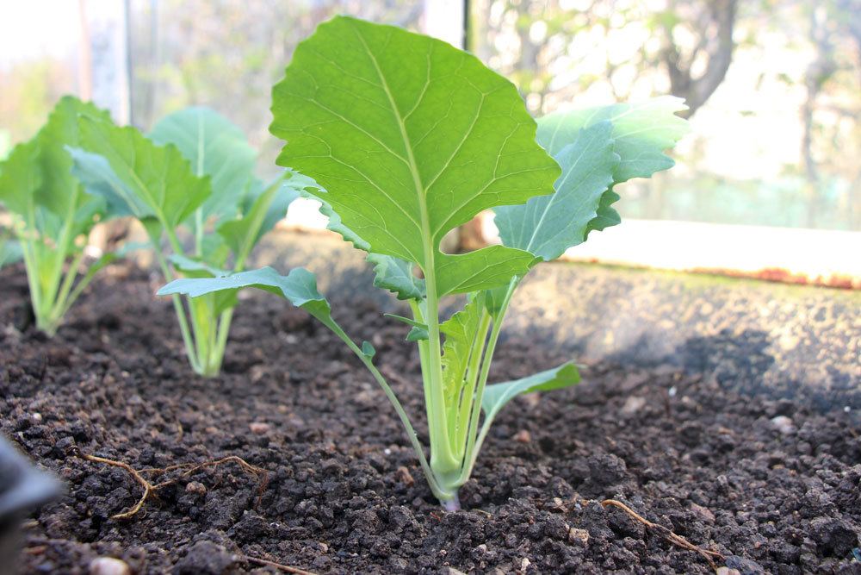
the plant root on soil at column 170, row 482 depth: 320 millimeters
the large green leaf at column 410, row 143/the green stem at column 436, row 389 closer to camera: the large green leaf
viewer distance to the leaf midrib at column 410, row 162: 279 millimeters
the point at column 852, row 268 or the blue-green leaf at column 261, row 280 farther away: the point at column 852, row 268
